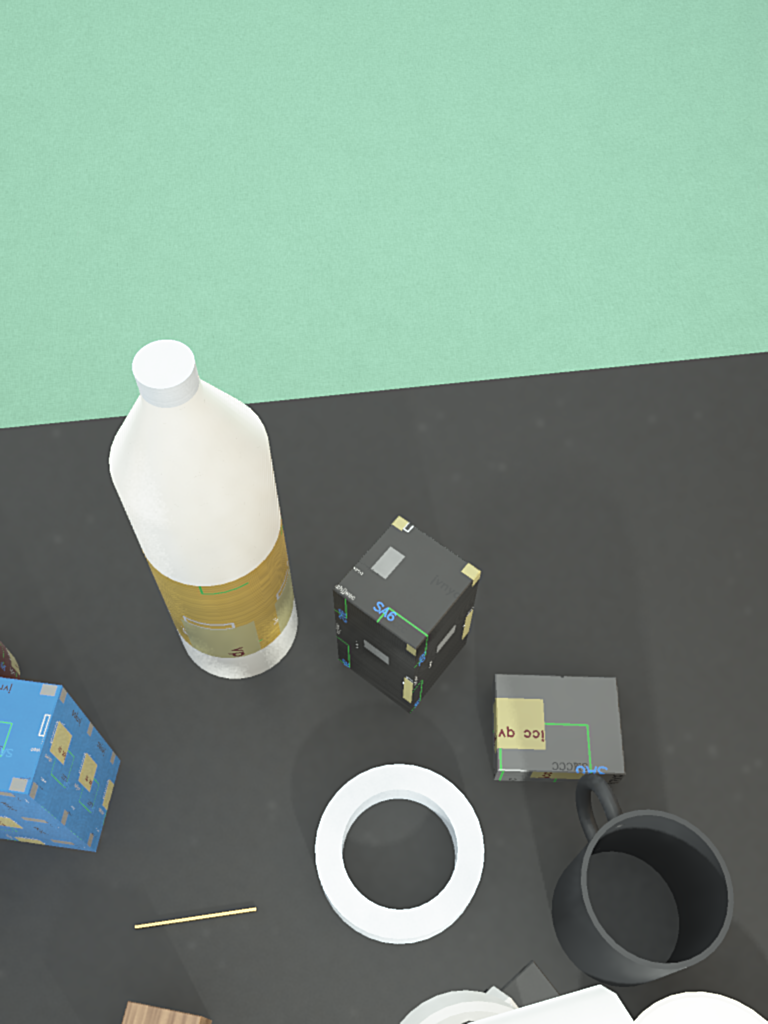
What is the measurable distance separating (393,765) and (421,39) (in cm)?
194.1

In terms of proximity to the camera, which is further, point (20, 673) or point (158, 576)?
point (20, 673)

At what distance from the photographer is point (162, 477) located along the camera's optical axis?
51.3 cm

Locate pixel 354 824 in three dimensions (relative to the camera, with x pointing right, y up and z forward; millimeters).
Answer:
(-20, -213, 675)

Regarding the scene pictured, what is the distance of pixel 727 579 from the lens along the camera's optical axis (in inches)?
30.36

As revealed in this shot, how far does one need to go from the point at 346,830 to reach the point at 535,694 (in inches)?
6.31

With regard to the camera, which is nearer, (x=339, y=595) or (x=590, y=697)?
(x=339, y=595)

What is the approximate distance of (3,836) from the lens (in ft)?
2.165

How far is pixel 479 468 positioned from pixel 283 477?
0.533 ft

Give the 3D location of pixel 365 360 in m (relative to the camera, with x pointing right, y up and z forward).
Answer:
(-0.032, 0.265, 1.728)

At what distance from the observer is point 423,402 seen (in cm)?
85.5

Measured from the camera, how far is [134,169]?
1967 millimetres

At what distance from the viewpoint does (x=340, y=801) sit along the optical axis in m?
0.659

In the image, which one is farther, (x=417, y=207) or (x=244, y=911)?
(x=417, y=207)

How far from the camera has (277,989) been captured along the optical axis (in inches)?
24.54

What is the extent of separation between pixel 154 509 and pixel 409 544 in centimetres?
18.6

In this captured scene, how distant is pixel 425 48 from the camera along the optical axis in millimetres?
2167
